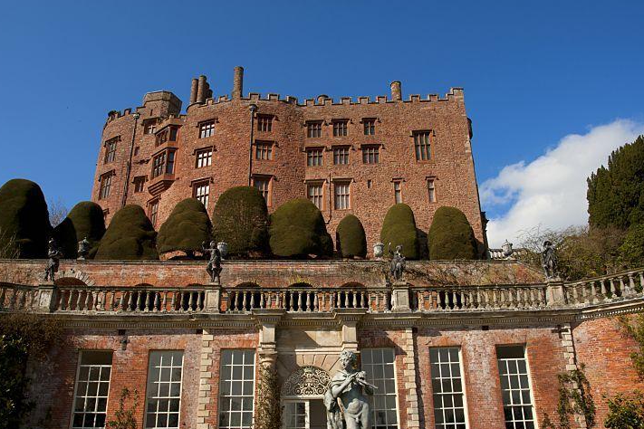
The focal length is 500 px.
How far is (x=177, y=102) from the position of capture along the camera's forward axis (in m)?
44.2

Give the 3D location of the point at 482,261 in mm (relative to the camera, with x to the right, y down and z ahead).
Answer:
(7742, 2277, 24172)

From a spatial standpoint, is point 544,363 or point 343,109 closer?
point 544,363

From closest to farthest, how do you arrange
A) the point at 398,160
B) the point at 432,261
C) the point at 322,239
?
the point at 432,261
the point at 322,239
the point at 398,160

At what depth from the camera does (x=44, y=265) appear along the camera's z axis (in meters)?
22.6

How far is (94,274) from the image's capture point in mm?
22465

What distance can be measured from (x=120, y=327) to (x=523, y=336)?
42.7 ft

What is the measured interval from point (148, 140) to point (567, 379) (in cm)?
3522

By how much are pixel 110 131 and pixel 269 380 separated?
3456 cm

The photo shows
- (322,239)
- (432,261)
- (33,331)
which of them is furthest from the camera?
(322,239)

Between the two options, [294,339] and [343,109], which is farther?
[343,109]

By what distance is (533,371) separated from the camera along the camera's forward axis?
15728mm

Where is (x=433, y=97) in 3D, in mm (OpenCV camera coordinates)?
(8339, -8772, 38166)

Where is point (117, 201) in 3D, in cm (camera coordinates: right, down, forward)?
(-1623, -103, 3891)

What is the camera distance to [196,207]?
96.6ft

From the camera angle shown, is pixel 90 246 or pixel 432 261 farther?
pixel 90 246

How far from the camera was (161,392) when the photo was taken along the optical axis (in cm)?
1511

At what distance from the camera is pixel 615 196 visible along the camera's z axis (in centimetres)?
3407

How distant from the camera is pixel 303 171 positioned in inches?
1447

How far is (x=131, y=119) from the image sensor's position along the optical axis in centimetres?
4237

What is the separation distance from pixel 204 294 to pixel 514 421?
10.8 meters

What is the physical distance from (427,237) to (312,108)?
13578 millimetres

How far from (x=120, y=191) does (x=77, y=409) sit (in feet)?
88.8
